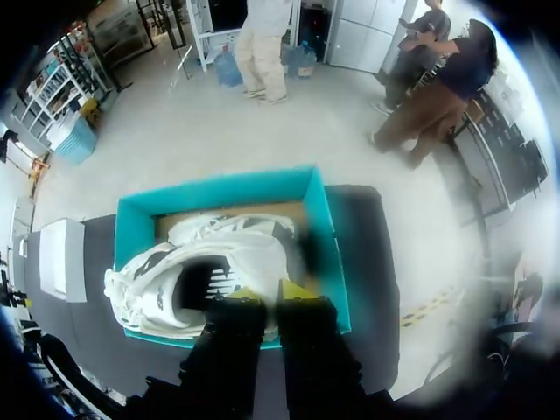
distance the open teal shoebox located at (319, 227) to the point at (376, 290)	10.0 inches.
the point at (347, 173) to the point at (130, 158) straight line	78.7 inches.
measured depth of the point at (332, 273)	11.4 inches.
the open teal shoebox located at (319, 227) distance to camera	13.0 inches.
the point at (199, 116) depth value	58.7 inches.
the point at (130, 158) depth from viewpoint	53.7 inches.
